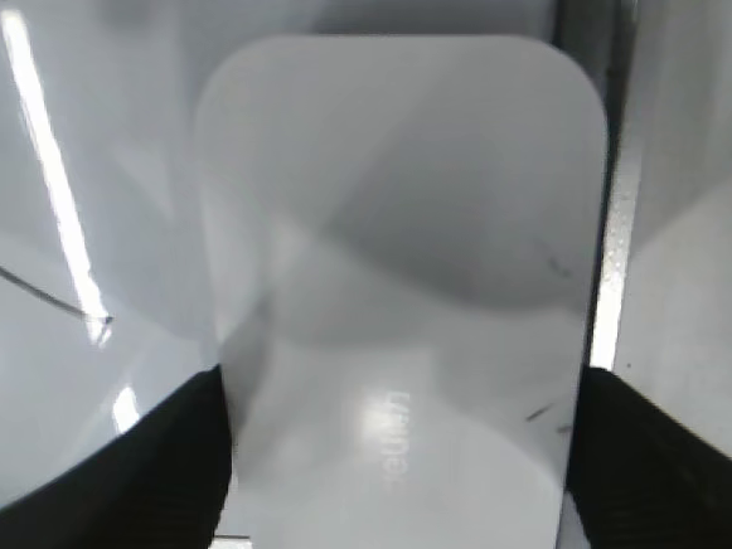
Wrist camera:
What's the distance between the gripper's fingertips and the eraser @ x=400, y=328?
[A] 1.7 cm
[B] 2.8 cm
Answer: B
